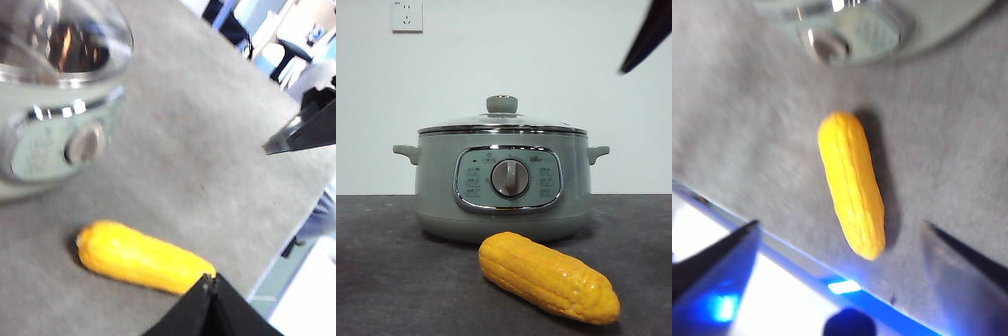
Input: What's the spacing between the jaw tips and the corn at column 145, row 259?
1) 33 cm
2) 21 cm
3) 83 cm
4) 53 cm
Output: 2
